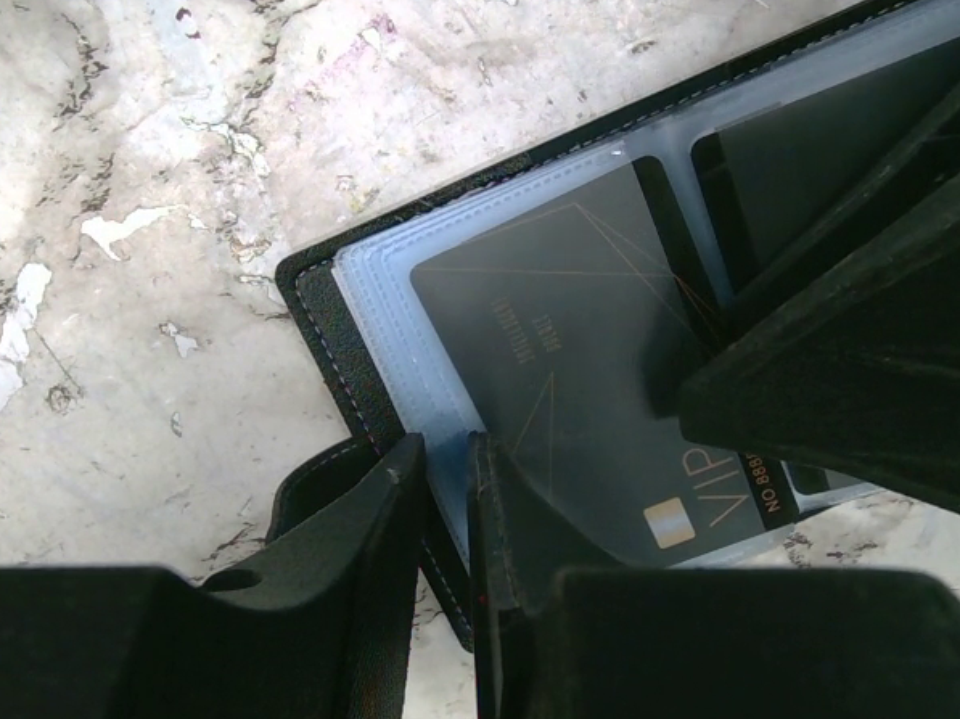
[request] Which horizontal direction in the frame should the gripper slide to line up with the black wallet seen at (586, 251)?
[reply] right
[request] Which way — right or left — should the gripper move to line up with the thin credit card seen at (576, 320)?
[reply] right
